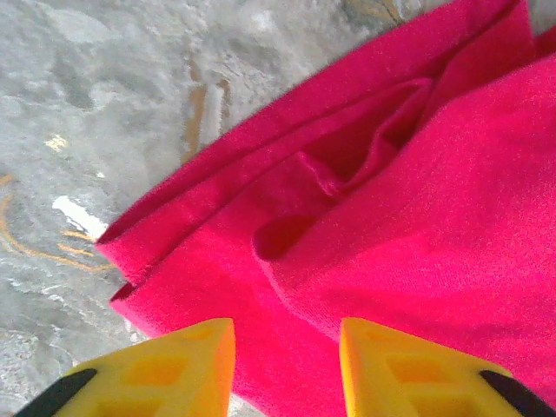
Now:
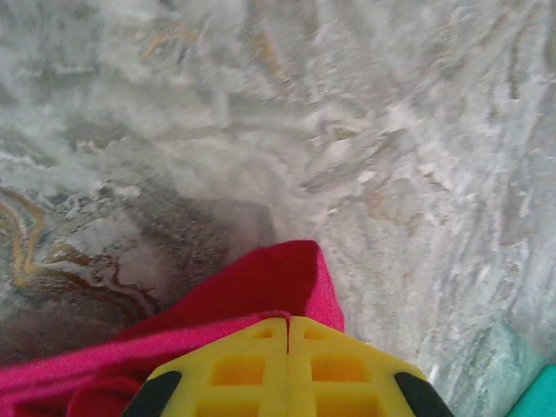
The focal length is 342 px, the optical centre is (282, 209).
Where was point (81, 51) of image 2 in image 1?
out of view
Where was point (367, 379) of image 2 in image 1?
on the gripper
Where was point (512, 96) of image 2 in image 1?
out of view
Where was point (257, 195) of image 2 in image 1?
out of view
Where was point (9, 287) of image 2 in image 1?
[338, 0]
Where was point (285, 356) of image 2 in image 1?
on the gripper
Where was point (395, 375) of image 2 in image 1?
on the gripper
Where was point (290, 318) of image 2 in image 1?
on the gripper
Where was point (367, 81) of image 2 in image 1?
out of view
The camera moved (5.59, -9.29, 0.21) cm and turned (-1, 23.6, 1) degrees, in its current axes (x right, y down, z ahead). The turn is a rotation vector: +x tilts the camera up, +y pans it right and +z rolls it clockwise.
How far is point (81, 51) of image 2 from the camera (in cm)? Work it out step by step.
In image 1: out of view, so can't triangulate
Estimated depth ≈ 9.1 cm
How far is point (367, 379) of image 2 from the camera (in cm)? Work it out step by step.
In image 1: it moves with the camera, so can't triangulate
Estimated depth ≈ 6.2 cm
